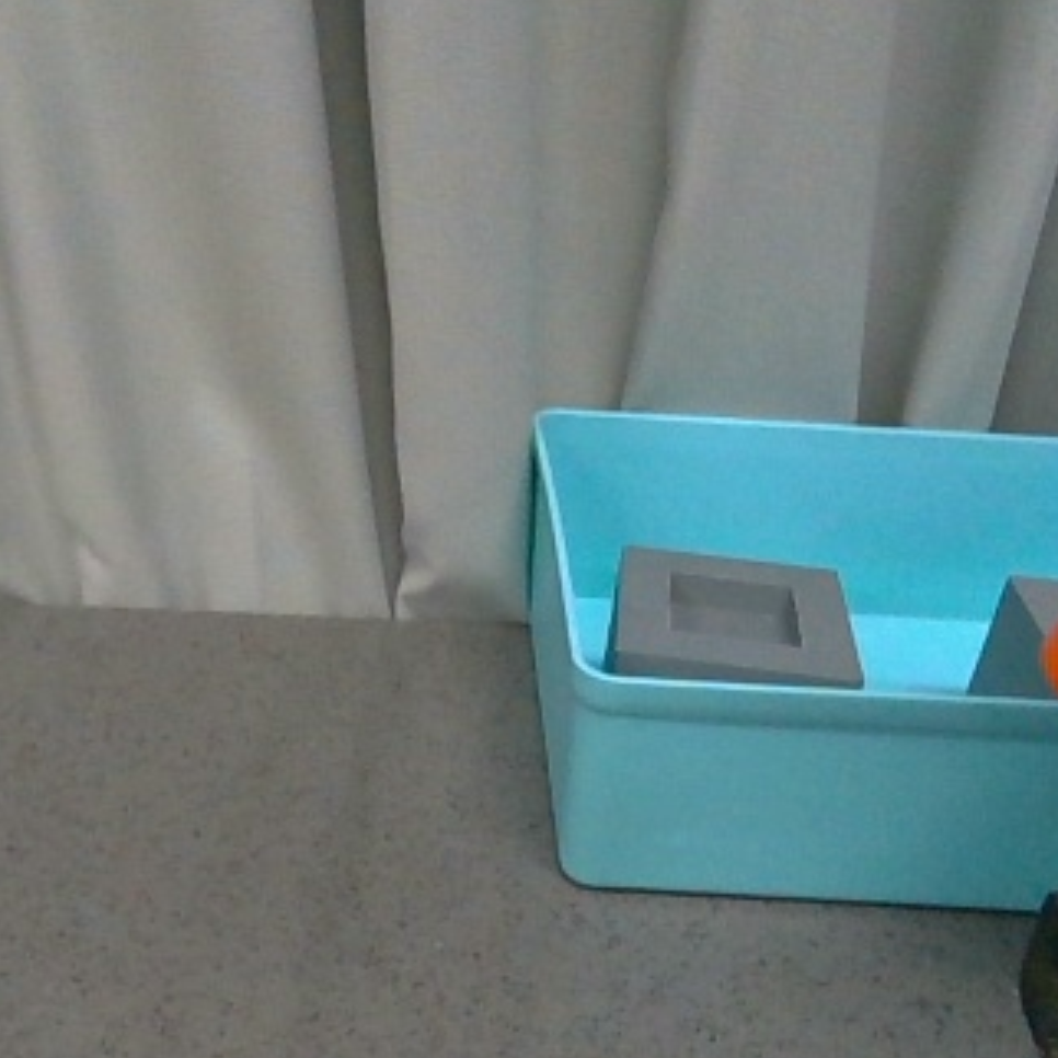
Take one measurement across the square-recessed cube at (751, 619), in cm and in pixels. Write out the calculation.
Real span ≈ 9.1 cm
Edges: (615, 610), (848, 626)
Span in the image = sqrt((848 - 615)^2 + (626 - 610)^2) = 234 px
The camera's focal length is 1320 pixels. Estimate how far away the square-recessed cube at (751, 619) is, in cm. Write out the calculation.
Distance = focal length * real span / span in the image = 1320 * 9.1 / 234 = 51.3 cm
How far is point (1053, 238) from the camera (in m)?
0.60
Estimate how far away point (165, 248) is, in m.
0.58
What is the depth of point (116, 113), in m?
0.55
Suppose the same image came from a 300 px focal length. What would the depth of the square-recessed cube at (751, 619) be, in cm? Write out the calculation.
Distance = focal length * real span / span in the image = 300 * 9.1 / 234 = 11.7 cm
